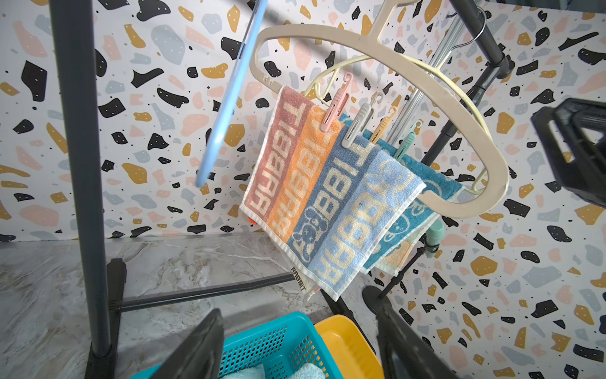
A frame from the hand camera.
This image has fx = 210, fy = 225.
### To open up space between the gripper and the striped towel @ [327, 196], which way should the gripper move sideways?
Left.

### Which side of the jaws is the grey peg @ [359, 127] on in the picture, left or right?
Right.

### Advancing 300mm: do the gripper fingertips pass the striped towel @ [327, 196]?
Yes.

